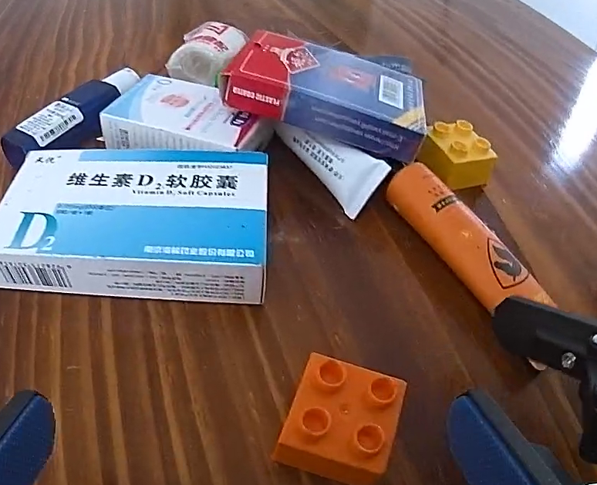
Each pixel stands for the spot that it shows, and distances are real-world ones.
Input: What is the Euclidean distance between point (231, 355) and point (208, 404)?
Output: approx 20 mm
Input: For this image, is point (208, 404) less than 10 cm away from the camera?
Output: No
